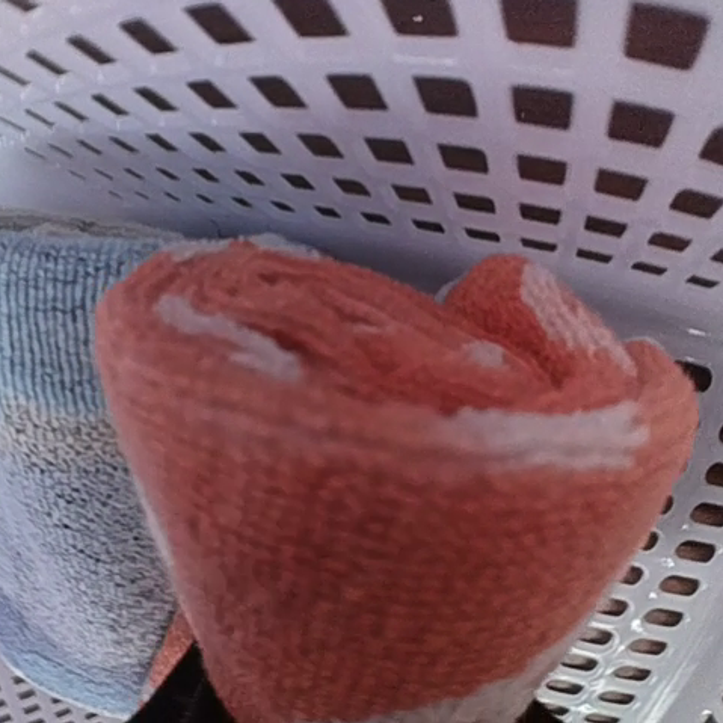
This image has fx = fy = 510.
Suppose the planner mirrors the frame horizontally. Which side, right or left, holds the blue towel located at x=77, y=599?
Answer:
right
In a per-half count of items, which half's total, right or left, does the blue towel located at x=77, y=599 add to?
Answer:
left
